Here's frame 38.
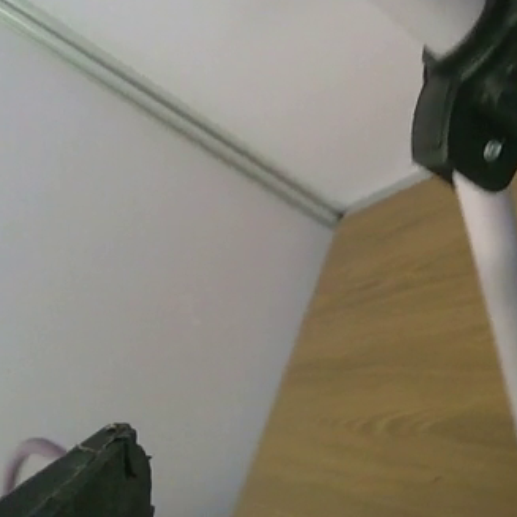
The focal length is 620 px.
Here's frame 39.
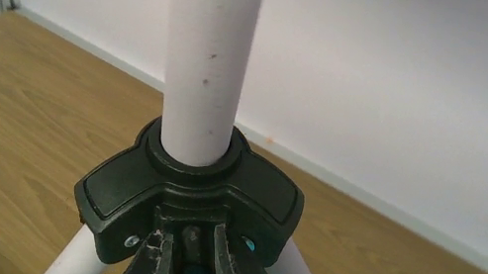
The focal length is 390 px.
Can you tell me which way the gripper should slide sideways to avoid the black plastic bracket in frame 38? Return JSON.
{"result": "left"}
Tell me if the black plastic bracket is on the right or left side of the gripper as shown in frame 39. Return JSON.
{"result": "left"}
